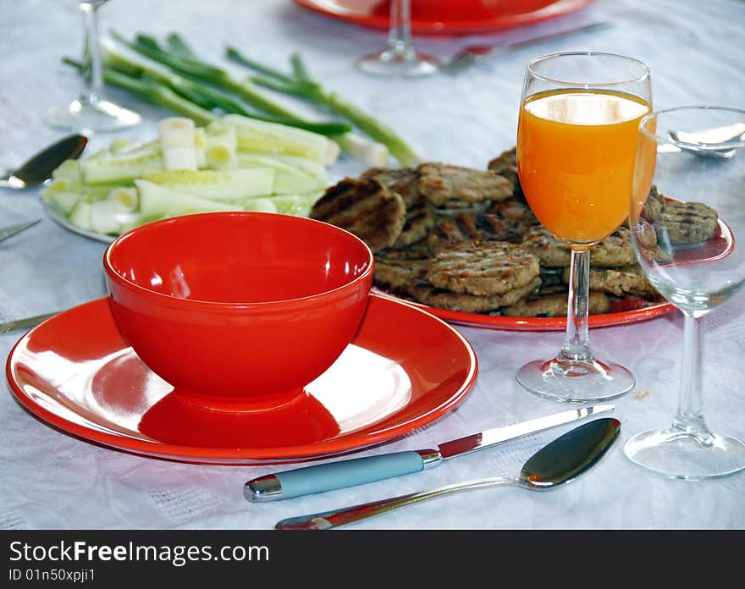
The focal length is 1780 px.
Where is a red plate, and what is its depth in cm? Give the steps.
Location: (307, 426)
Edges: (13, 393), (470, 389)
Apparent span = sqrt((470 - 13)^2 + (393 - 389)^2) = 457 px
Real span: about 25.1 cm
Depth = focal length * real span / apparent span = 1780 * 25.1 / 457 = 97.8 cm
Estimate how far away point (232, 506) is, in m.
0.91
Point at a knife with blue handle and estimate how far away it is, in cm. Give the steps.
Location: (395, 460)
Edges: (245, 496), (611, 410)
Apparent span = sqrt((611 - 245)^2 + (496 - 410)^2) = 376 px
Real span: about 19.4 cm
Depth = focal length * real span / apparent span = 1780 * 19.4 / 376 = 91.8 cm
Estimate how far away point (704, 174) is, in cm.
87.8
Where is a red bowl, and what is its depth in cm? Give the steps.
Location: (238, 301)
Edges: (111, 301), (365, 304)
Apparent span = sqrt((365 - 111)^2 + (304 - 301)^2) = 254 px
Real span: about 13.7 cm
Depth = focal length * real span / apparent span = 1780 * 13.7 / 254 = 96.0 cm
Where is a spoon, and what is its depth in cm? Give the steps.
Location: (531, 476)
Edges: (277, 529), (615, 440)
Apparent span = sqrt((615 - 277)^2 + (529 - 440)^2) = 350 px
Real span: about 18.2 cm
Depth = focal length * real span / apparent span = 1780 * 18.2 / 350 = 92.6 cm
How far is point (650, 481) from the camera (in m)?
0.93
